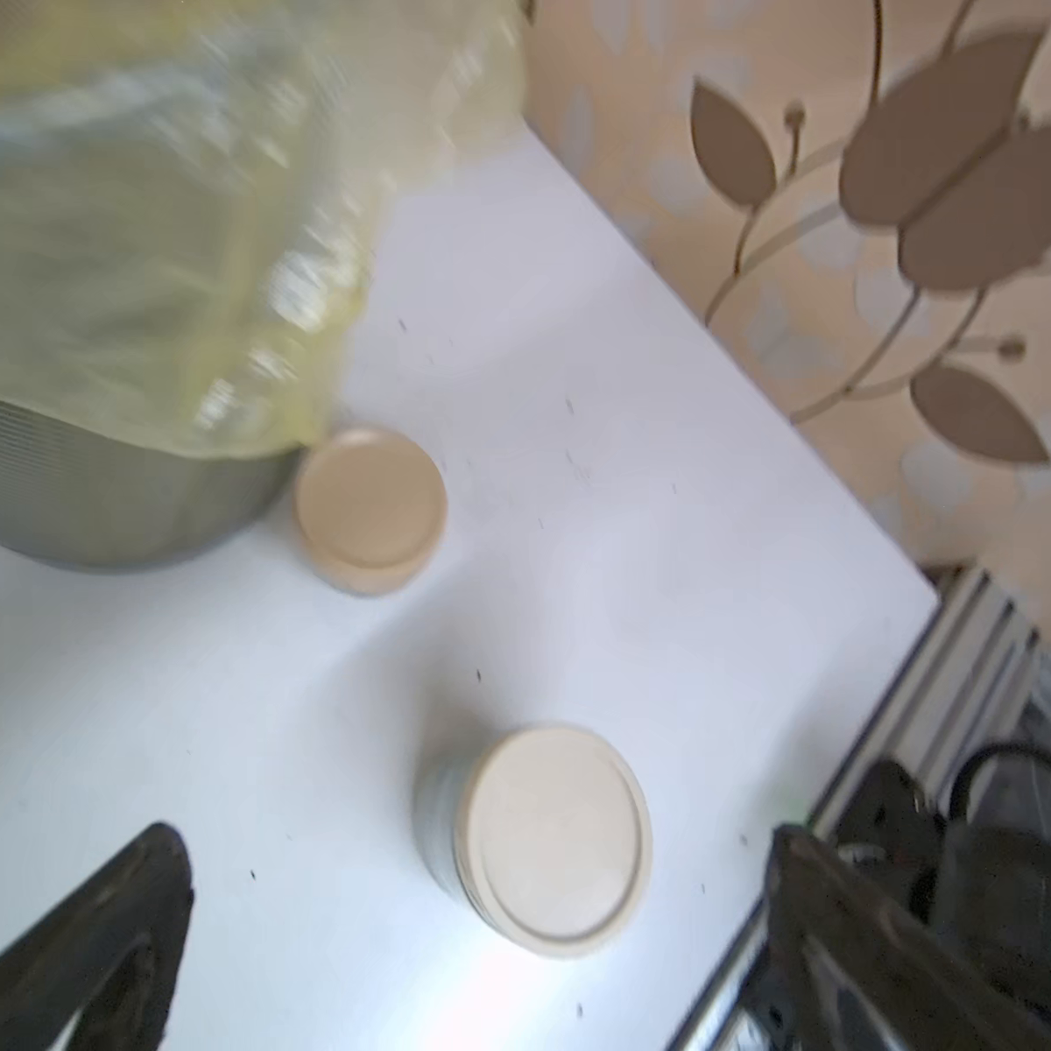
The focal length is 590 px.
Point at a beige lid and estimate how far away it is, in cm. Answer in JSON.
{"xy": [367, 487], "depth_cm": 31.0}
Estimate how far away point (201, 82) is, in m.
0.11
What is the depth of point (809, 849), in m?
0.09
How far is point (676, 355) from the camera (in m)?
0.52
